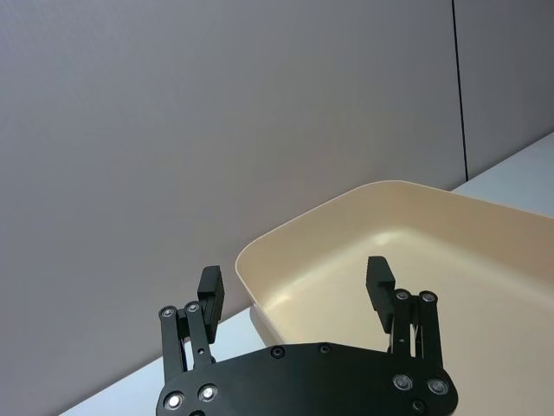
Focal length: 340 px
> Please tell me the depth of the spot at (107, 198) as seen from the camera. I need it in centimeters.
31.9 centimeters
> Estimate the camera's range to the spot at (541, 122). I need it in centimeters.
60.8 centimeters
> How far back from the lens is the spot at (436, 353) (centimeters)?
13.4 centimeters
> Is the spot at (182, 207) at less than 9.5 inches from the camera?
no
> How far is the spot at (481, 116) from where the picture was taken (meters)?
0.532 meters
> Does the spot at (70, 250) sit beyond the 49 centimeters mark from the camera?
no
